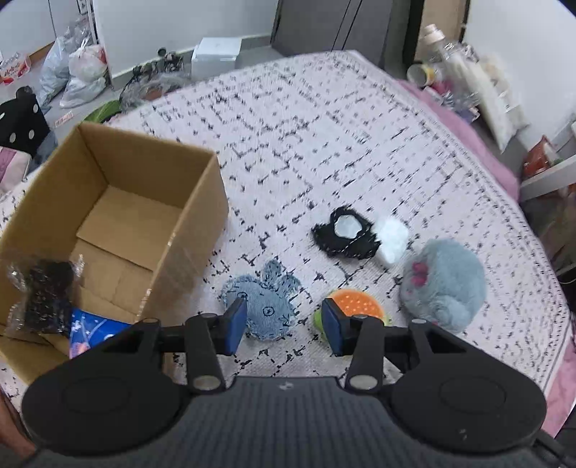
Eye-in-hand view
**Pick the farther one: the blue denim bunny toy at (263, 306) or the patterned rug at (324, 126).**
patterned rug

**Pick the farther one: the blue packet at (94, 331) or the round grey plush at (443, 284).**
round grey plush

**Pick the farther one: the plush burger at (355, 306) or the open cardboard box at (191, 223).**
plush burger

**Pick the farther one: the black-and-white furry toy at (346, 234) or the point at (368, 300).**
black-and-white furry toy at (346, 234)

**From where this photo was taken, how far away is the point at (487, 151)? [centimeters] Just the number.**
44.4

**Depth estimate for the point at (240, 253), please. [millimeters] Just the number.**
253

